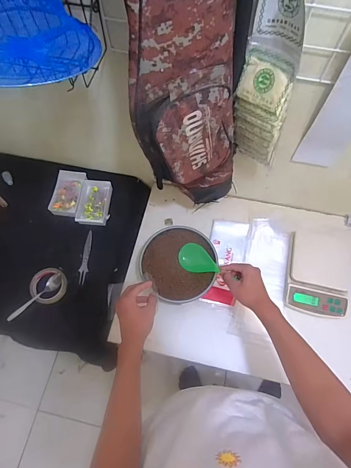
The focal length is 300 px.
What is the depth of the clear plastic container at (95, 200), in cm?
91.2
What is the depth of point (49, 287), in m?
0.78
